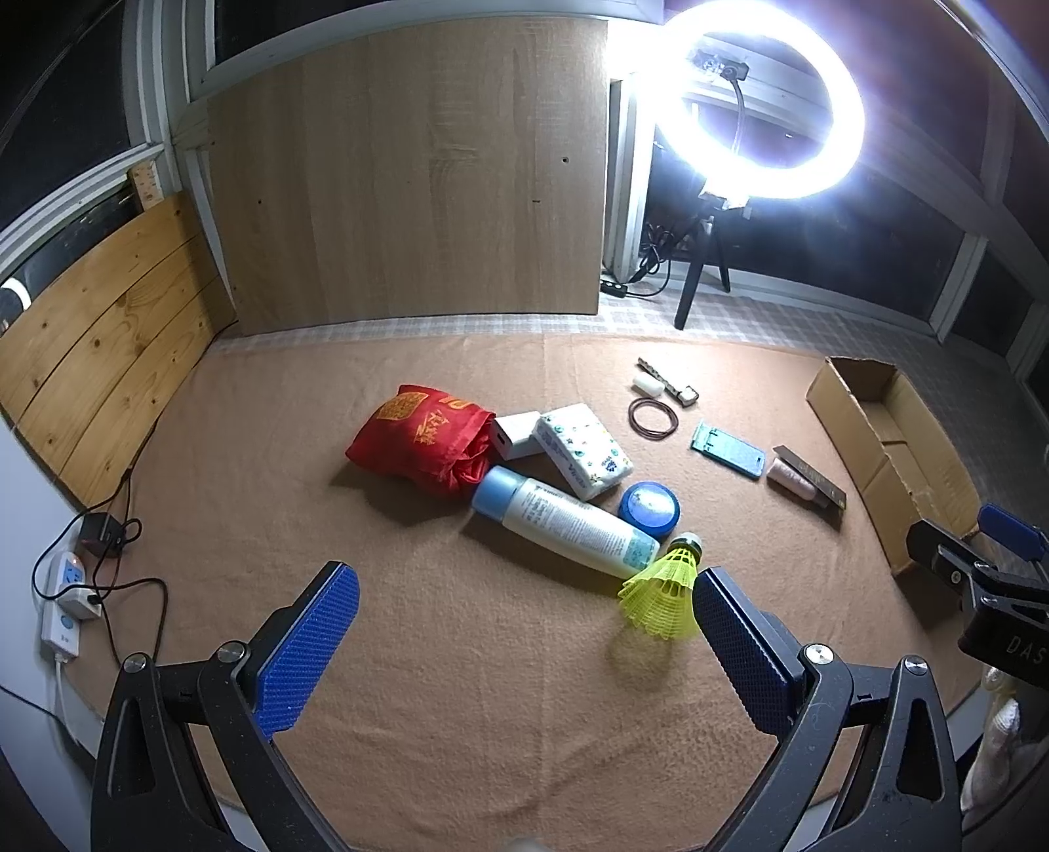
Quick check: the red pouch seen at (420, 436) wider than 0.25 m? no
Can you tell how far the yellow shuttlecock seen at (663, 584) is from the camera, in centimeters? approximately 24.5 cm
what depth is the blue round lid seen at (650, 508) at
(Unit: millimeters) approximately 310 mm
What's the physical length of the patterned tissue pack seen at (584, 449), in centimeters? approximately 7.9 cm
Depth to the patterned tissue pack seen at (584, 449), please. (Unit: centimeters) approximately 31.3 cm
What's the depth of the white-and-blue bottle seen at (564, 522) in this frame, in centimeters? approximately 28.8 cm
